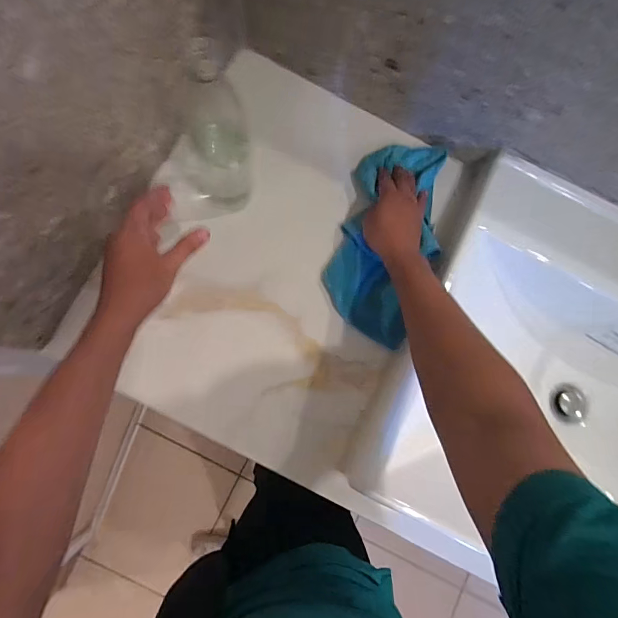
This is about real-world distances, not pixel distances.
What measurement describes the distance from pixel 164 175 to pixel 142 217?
181 millimetres

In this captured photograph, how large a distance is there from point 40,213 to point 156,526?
1156 millimetres

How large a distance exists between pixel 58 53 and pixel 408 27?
351mm

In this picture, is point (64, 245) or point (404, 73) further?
point (404, 73)

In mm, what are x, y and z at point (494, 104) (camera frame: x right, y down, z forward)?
(224, -246, 475)

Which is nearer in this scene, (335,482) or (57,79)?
(57,79)

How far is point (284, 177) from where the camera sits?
54.8cm

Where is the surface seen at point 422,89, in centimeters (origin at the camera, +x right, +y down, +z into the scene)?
(14.5, -28.1, 50.5)

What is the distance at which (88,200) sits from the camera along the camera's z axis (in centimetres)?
43.6

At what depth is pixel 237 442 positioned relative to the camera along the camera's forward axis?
496 millimetres

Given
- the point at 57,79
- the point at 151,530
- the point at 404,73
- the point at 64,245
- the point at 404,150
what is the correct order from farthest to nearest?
the point at 151,530 → the point at 404,150 → the point at 404,73 → the point at 64,245 → the point at 57,79

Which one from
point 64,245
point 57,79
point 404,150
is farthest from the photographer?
point 404,150

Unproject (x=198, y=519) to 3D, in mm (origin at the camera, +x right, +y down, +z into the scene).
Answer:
(-349, 662, 1239)

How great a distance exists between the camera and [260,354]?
1.729 feet

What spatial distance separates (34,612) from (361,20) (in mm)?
622

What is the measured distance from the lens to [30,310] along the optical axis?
0.433m

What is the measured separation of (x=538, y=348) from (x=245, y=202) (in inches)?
19.89

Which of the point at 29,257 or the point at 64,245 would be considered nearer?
the point at 29,257

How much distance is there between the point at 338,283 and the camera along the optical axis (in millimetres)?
531

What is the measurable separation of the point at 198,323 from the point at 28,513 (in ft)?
0.974

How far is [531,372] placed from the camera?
0.642m

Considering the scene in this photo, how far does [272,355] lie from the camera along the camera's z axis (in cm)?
52.5

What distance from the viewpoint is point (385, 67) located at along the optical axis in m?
0.502
